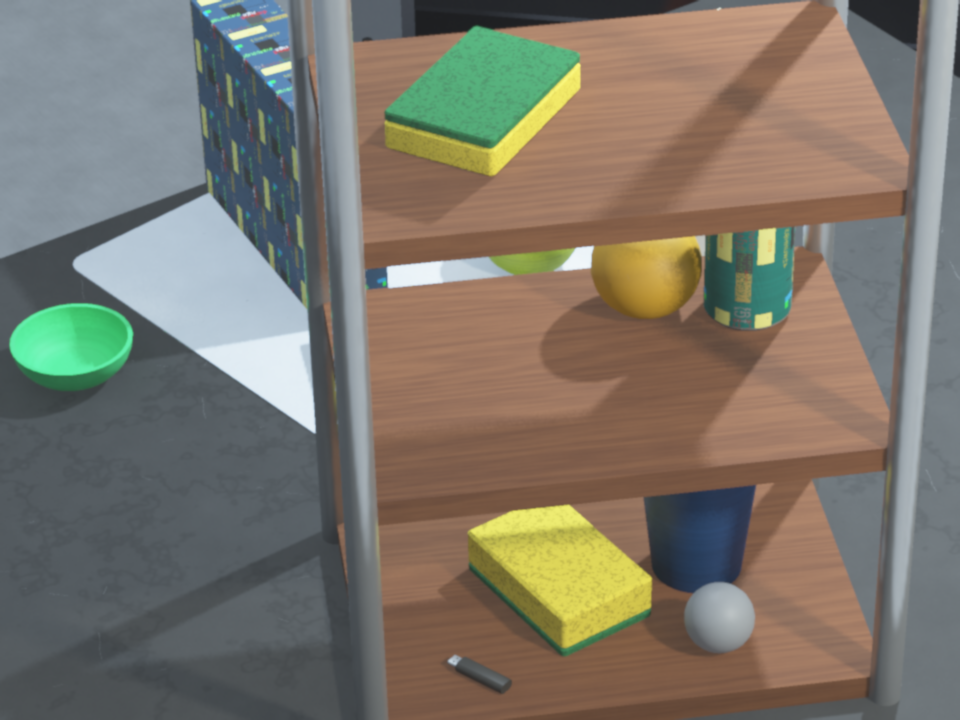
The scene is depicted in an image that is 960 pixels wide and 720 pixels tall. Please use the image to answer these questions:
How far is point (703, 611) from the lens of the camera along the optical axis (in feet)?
5.929

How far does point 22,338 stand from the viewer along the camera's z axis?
6.896 ft

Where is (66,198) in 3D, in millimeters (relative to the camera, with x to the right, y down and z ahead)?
(-502, -196, 3651)

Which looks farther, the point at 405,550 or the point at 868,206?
the point at 405,550

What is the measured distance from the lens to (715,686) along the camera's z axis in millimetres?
1807

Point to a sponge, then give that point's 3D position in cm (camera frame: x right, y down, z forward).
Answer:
(482, 100), at (0.1, -14.2, 164.1)

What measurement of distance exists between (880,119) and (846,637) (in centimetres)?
35.1

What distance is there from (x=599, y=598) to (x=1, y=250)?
6.138 feet

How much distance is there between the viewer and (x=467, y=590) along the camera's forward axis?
74.13 inches

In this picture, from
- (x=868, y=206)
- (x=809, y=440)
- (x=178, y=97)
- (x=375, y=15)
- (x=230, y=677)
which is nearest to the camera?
(x=868, y=206)

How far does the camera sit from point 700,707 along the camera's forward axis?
1.805 metres

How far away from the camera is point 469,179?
1.622 m

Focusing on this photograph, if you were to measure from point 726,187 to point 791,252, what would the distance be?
0.181 m

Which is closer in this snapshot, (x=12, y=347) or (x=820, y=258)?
(x=820, y=258)

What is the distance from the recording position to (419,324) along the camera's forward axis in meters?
1.815

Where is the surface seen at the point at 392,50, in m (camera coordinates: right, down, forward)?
(-0.051, -0.179, 1.734)

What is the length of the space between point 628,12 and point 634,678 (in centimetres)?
169.1

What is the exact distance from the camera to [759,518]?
1.934 metres
